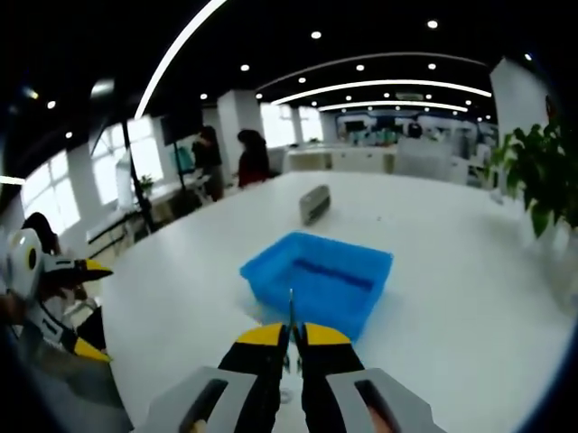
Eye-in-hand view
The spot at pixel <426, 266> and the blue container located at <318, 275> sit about 19 cm from each other.
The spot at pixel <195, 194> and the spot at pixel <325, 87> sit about 379 cm from each other.
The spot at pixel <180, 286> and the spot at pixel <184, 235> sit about 26 cm from each other.
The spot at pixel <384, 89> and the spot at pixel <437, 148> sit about 415 cm from each other.
